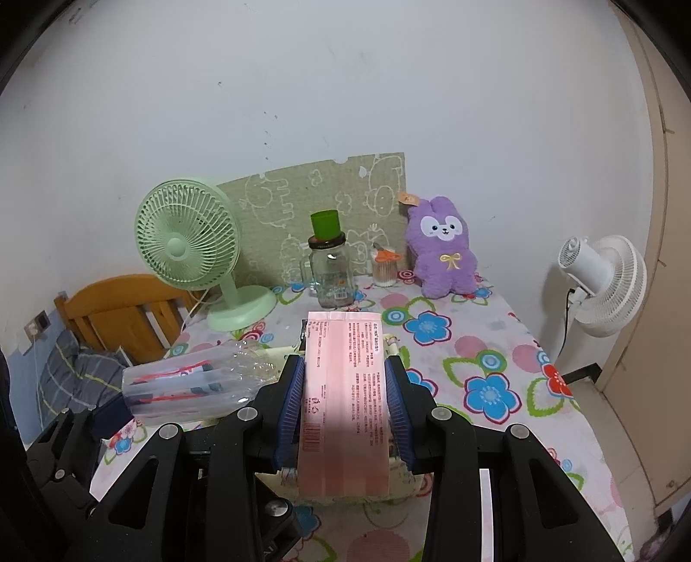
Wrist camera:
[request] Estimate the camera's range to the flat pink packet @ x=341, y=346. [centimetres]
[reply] 12.7
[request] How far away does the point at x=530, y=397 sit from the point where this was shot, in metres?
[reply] 0.266
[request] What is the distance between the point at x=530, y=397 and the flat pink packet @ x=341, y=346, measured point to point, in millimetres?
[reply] 303
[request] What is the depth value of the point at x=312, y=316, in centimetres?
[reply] 13.9
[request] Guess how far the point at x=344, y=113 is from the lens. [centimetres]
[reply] 47.1
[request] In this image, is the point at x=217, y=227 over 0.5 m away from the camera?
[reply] no
